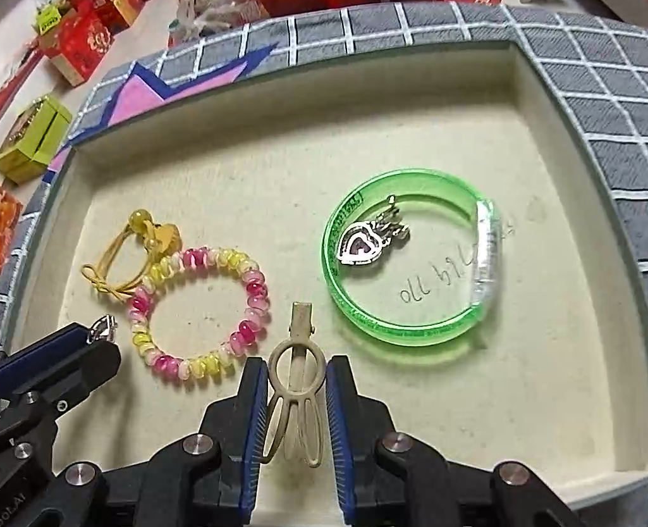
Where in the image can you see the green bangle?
(406,271)

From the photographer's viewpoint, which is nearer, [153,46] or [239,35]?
[239,35]

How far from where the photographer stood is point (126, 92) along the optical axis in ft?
0.969

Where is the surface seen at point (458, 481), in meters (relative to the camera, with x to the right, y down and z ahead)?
(0.027, 0.042, 0.065)

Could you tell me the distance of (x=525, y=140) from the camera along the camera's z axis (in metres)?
0.177

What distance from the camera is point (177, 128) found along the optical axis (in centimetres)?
21.7

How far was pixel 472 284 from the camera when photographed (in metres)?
0.143

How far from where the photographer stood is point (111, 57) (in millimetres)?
1676

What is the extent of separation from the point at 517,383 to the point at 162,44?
1.998m

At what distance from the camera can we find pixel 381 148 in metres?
0.192

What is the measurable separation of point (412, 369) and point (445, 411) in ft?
0.068

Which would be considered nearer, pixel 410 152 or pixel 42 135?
pixel 410 152

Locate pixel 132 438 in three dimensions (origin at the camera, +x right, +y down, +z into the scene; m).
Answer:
(-0.088, 0.082, 0.152)

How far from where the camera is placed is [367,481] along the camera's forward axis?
0.067m

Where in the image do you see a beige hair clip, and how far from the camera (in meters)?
[296, 391], 0.120 meters

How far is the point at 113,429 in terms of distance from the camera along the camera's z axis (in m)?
0.157

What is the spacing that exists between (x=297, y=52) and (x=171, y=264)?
187 mm

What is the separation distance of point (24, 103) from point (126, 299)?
77.79 inches

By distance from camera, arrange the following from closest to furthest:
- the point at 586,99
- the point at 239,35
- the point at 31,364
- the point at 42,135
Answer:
the point at 31,364 < the point at 586,99 < the point at 239,35 < the point at 42,135
